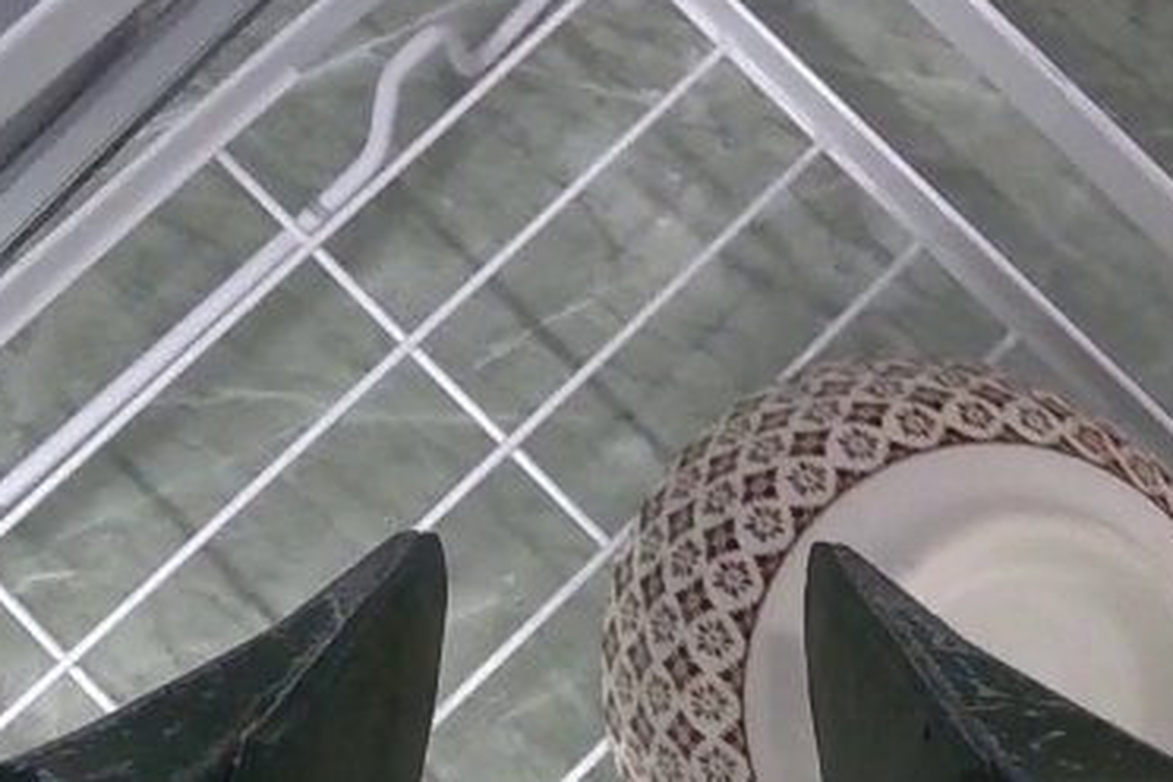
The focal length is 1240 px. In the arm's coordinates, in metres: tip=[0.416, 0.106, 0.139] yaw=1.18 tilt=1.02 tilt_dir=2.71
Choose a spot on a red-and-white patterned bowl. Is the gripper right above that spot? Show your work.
Red-and-white patterned bowl: pixel (985, 493)
Where the gripper would land: (622, 586)
Gap right in the image ≈ 0.052 m
Gap up in the image ≈ 0.013 m
Image right, in the arm's axes = (cos(yaw), sin(yaw)) = (cos(1.18), sin(1.18)) = (0.381, 0.925)
Image up, in the arm's axes = (-sin(yaw), cos(yaw)) = (-0.925, 0.381)
Move = gap right × image right + gap up × image up = 0.052 × (0.381, 0.925) + 0.013 × (-0.925, 0.381) = (0.008, 0.053) m
Goal = tip + move = (0.416, 0.106) + (0.008, 0.053) = (0.424, 0.159) m
Length of the move = √(0.008² + 0.053²) = 0.054 m
Lined up (within 0.02 m)? 0.054 ≥ 0.02, so no
